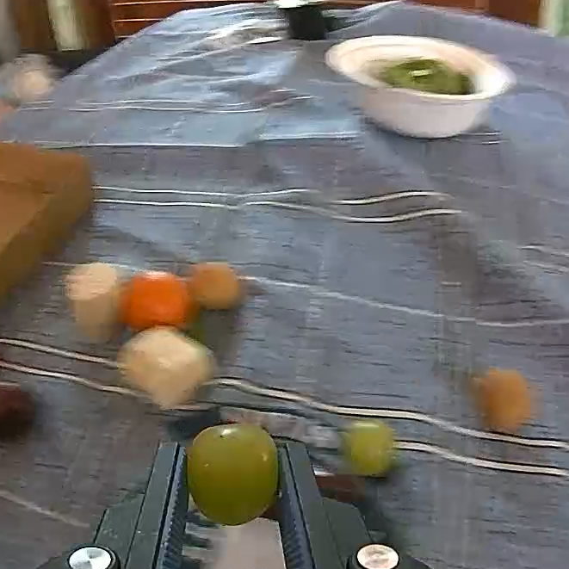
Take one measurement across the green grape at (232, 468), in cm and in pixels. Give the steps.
Actual size ≈ 2.4 cm
Opposite edges: (232, 423), (232, 526)
Apparent size = 526 - 423 = 103 px
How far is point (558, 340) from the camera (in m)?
0.24
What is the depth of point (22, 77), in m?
1.06
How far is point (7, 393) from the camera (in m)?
0.24
